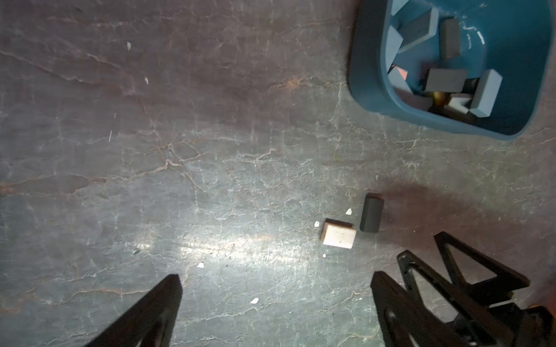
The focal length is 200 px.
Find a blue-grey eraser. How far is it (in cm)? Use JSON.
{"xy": [491, 78], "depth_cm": 22.6}
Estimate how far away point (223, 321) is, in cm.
23.1
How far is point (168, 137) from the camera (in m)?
0.19
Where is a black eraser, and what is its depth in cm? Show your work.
Pixel: (373, 205)
Edge pixels: (368, 232), (375, 195)
Size in pixels = √((375 − 368)² + (232 − 195)²) = 38 px
Real size ≈ 4.8 cm
Distance from the camera = focal length × real size ÷ size in pixels = 200 × 4.8 ÷ 38 = 25.3 cm
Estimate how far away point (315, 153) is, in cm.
23.7
